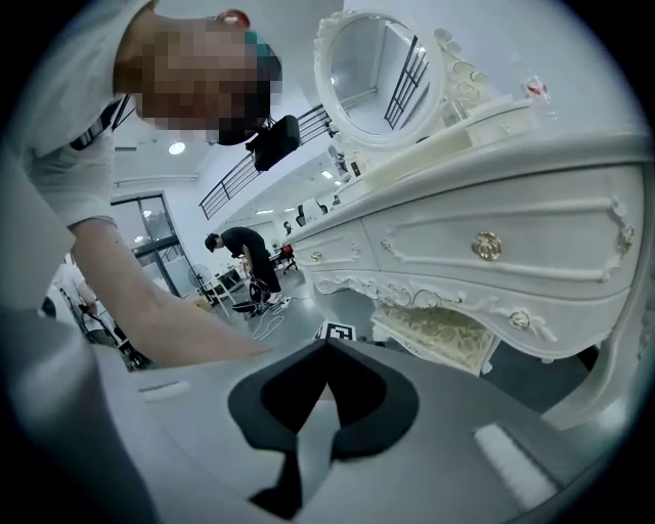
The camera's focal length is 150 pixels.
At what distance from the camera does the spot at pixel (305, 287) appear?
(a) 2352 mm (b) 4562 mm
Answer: (a) 2352 mm
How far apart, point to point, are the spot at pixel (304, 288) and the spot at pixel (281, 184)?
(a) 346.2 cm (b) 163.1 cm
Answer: (a) 346.2 cm
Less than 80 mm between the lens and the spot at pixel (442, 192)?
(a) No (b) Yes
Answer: (a) No
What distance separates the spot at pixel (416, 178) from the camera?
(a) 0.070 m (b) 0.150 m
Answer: (b) 0.150 m
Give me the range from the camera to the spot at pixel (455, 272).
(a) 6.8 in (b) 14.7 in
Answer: (a) 6.8 in
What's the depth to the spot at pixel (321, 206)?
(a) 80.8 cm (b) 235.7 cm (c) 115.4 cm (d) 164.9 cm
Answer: (b) 235.7 cm
